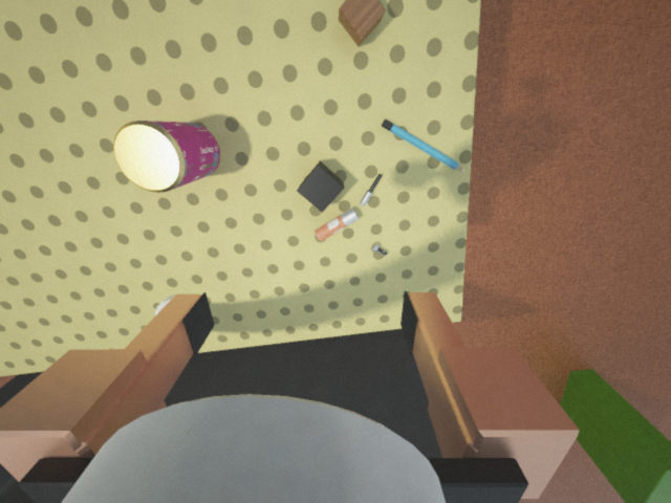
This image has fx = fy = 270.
(1) What distance is the can near <165, 153> from the camera at?
1: 40.5 centimeters 2: 28.3 centimeters
Solution: 2
(2) Identify whichever of the battery near <337, 224> and point <612, 238> lies farther from the camera.
1: the battery near <337, 224> 2: point <612, 238>
Solution: 2
(3) closest to cam between the cube near <321, 187> and the bolt near <376, 248>?
1: the bolt 2: the cube
Solution: 2
